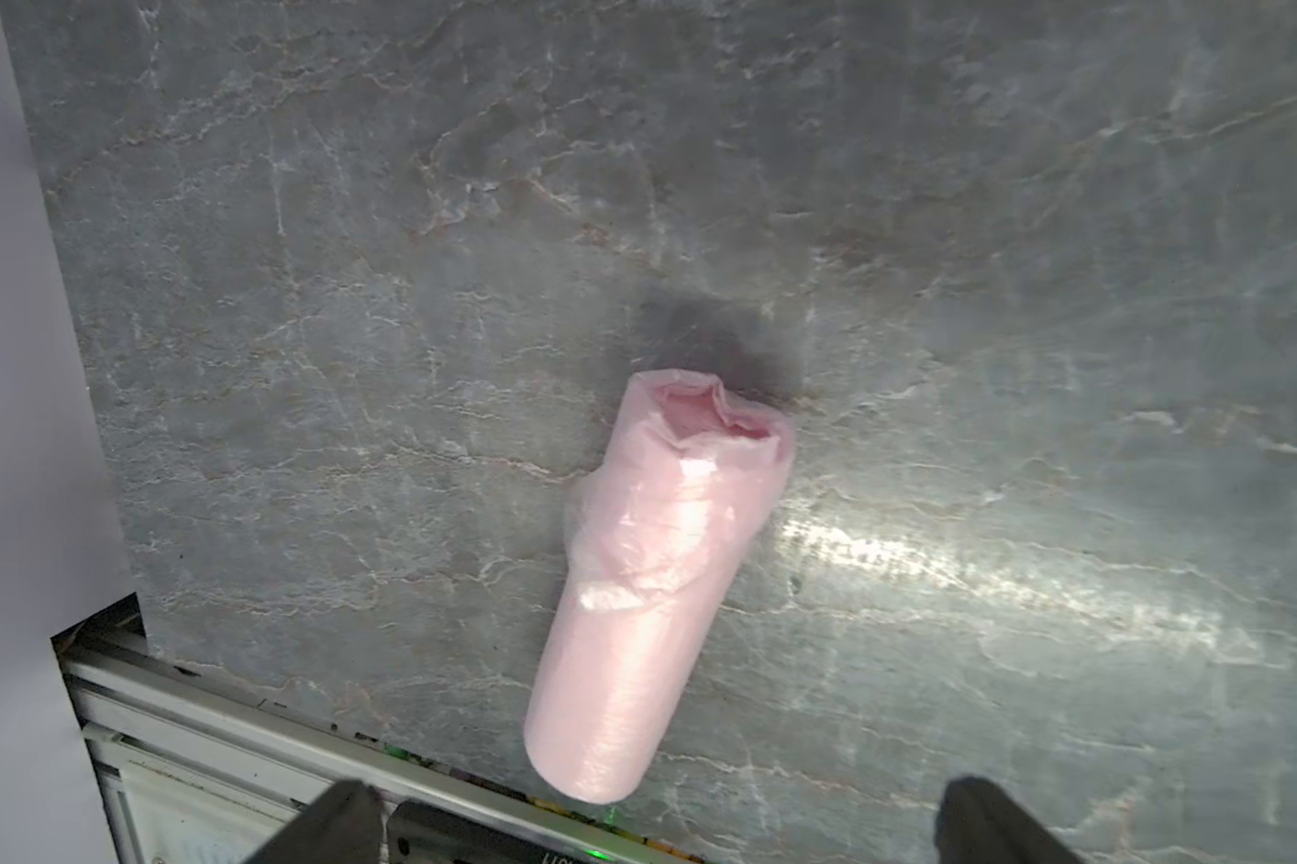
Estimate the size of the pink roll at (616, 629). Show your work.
Physical size ≈ 13.7 cm
Opposite edges: (548, 781), (725, 392)
Apparent size = √((725 - 548)² + (781 - 392)²) = 427 px
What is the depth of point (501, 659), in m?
0.255
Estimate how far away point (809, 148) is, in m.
0.164
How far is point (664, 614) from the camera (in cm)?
17.0
